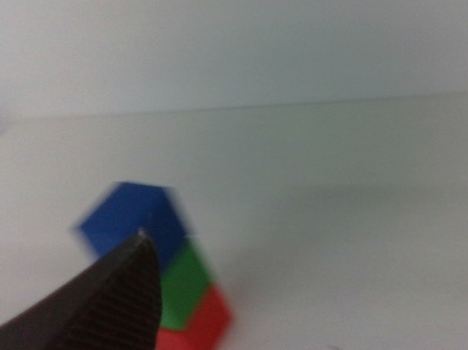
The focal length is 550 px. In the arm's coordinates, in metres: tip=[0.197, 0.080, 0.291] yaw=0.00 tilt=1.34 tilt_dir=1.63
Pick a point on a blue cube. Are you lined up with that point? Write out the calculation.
Blue cube: at (135, 209)
Where the gripper would land, going straight down: below the picture
Offset right in the picture ≈ -0.150 m
Offset up in the picture ≈ 0.193 m
Picture right, in the arm's axes = (cos(yaw), sin(yaw)) = (cos(0.00), sin(0.00)) = (1.000, 0.000)
Picture up, in the arm's axes = (-sin(yaw), cos(yaw)) = (0.000, 1.000)
Move = offset right × picture right + offset up × picture up = -0.150 × (1.000, 0.000) + 0.193 × (0.000, 1.000) = (-0.150, 0.193) m
Goal = tip + move = (0.197, 0.080) + (-0.150, 0.193) = (0.047, 0.273) m
Length of the move = √((-0.150)² + 0.193²) = 0.244 m
Lined up (within 0.02 m)? 0.244 ≥ 0.02, so no
